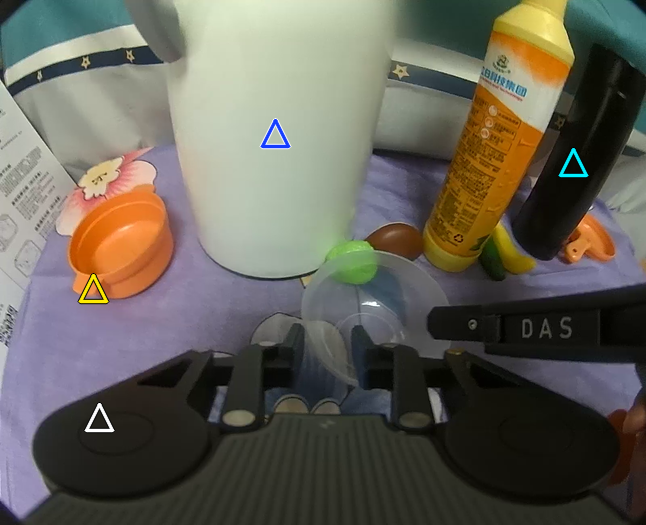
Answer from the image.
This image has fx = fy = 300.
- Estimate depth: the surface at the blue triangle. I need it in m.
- Approximately 0.14 metres
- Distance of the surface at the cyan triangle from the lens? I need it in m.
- Approximately 0.19 metres
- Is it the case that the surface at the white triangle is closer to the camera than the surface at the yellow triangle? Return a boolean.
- True
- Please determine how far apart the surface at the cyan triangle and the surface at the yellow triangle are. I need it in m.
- Approximately 0.41 metres
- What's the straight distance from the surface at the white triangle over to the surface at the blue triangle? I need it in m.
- Approximately 0.14 metres
